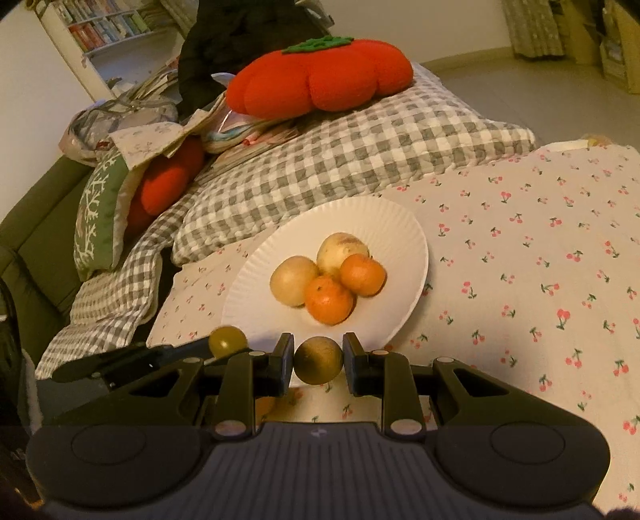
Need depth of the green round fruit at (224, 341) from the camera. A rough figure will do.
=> 20 centimeters
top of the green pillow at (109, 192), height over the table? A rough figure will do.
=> 24 centimeters
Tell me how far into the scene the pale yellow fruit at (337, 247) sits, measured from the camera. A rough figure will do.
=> 27 centimeters
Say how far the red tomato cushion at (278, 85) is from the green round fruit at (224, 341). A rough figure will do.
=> 41 centimeters
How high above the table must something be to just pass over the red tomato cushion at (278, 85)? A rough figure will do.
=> 20 centimeters
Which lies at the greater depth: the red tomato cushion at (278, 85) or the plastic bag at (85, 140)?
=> the plastic bag
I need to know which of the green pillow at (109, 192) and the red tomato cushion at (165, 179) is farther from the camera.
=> the red tomato cushion
